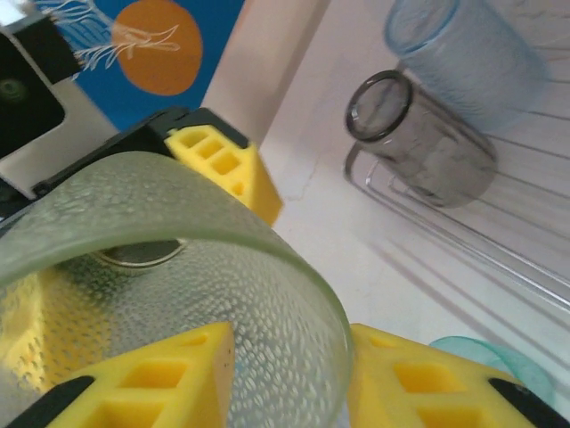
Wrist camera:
Robot self-check: advance 10 cm in gripper direction; still short of the smoky grey cup located at (419, 143)?

Yes.

Robot self-check: advance 31 cm in gripper direction; still short of the blue cup located at (463, 53)?

No.

sideways offset the smoky grey cup located at (419, 143) vs gripper

Right by 10.4 cm.

For alignment with the blue cup located at (463, 53), how much vertical motion in the tool frame does the gripper need?

Up by 6.2 cm.

